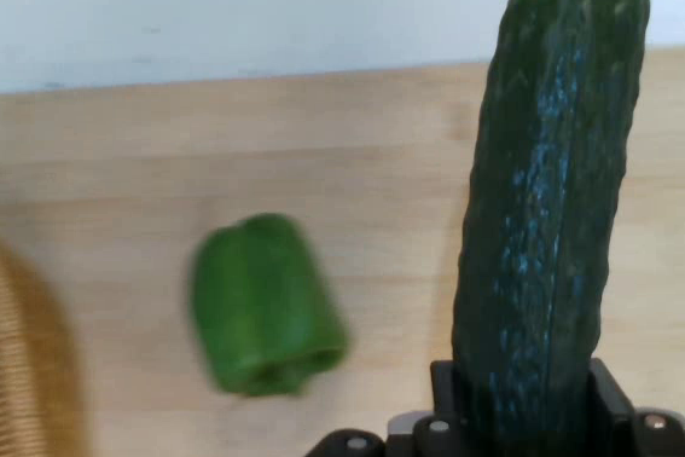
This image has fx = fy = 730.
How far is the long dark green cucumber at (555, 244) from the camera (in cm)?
15.6
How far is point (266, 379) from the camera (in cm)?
34.6
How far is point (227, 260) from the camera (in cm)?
32.8
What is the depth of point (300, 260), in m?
0.329
